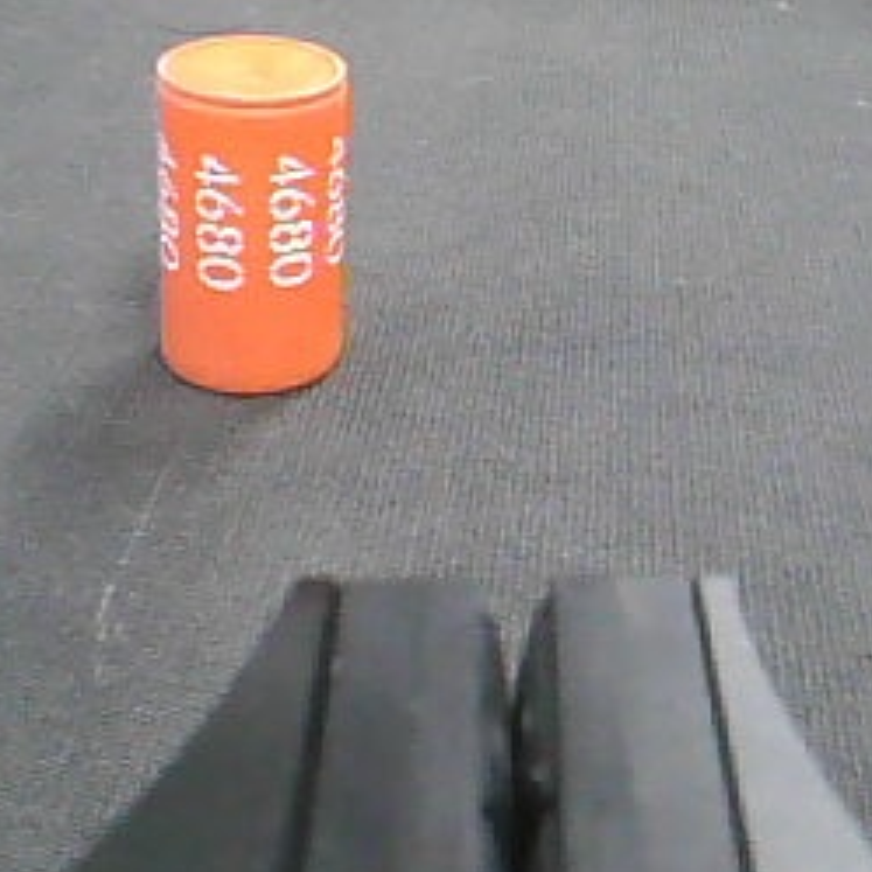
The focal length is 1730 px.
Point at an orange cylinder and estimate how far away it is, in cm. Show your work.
Location: (257, 215)
Opposite edges: (255, 36), (255, 393)
Size in the image = 393 - 36 = 357 px
Actual size ≈ 8.8 cm
Distance = focal length × actual size / size in the image = 1730 × 8.8 / 357 = 42.6 cm
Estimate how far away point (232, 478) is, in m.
0.39
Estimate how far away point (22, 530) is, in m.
0.37
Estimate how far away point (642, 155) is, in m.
0.60
